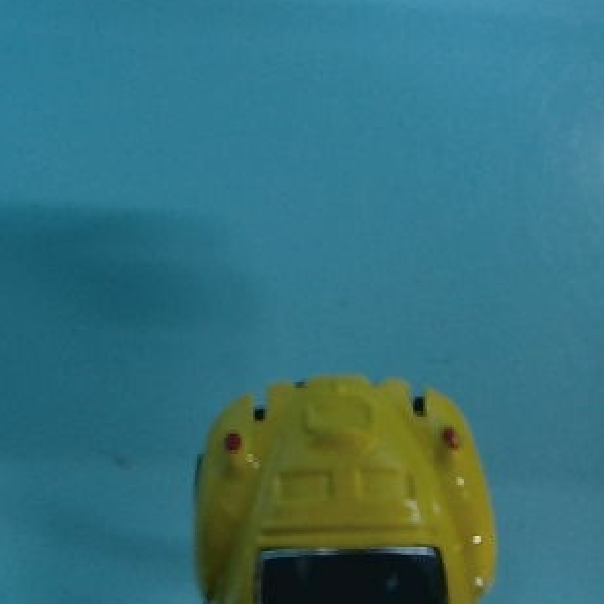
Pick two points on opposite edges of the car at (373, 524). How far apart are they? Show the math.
True size ≈ 4.3 cm
Opposite edges: (195, 524), (491, 524)
Size in pixels = 491 − 195 = 296 px
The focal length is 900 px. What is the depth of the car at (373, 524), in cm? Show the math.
Depth = focal length × true size ÷ size in pixels = 900 × 4.3 ÷ 296 = 13.1 cm
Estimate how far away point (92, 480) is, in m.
0.22
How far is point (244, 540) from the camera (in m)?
0.12
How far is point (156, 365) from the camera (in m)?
0.22
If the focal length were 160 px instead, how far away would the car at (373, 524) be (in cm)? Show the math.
Depth = focal length × true size ÷ size in pixels = 160 × 4.3 ÷ 296 = 2.3 cm
